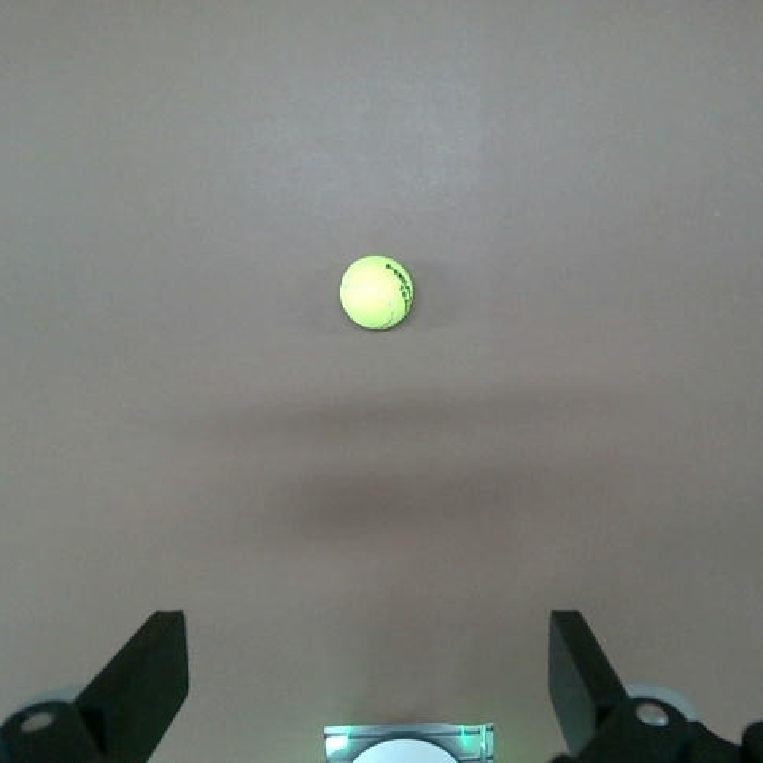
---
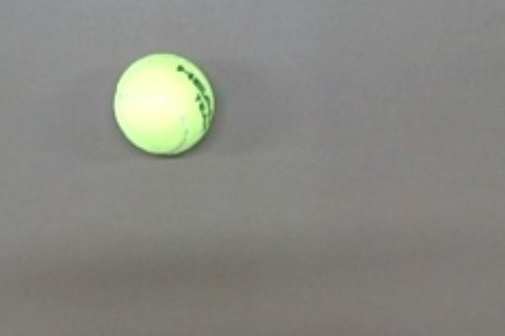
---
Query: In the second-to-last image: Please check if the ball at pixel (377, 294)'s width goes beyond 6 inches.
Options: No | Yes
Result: No
